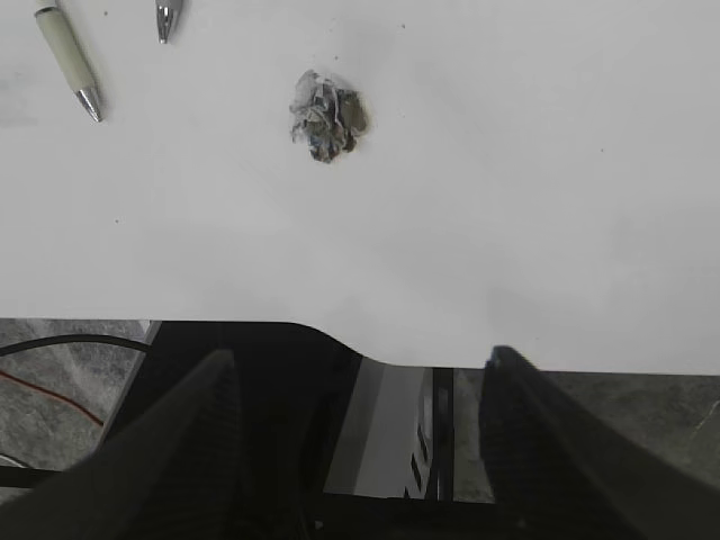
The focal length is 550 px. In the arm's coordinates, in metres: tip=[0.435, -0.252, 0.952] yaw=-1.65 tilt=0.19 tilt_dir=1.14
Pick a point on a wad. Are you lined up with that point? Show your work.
Wad: pixel (327, 116)
Where the gripper would land: (410, 185)
Gap right in the picture ≈ -0.037 m
Gap up in the picture ≈ 0.035 m
Picture right, in the arm's axes = (cos(yaw), sin(yaw)) = (cos(-1.65), sin(-1.65)) = (-0.079, -0.997)
Picture up, in the arm's axes = (-sin(yaw), cos(yaw)) = (0.997, -0.079)
Move = gap right * picture right + gap up * picture up = -0.037 * (-0.079, -0.997) + 0.035 * (0.997, -0.079) = (0.038, 0.034) m
Target = tip + move = (0.435, -0.252) + (0.038, 0.034) = (0.473, -0.218) m
Distance to move = sqrt(0.038^2 + 0.034^2) = 0.051 m
Lined up (within 0.02 m)? 0.051 >= 0.02, so no
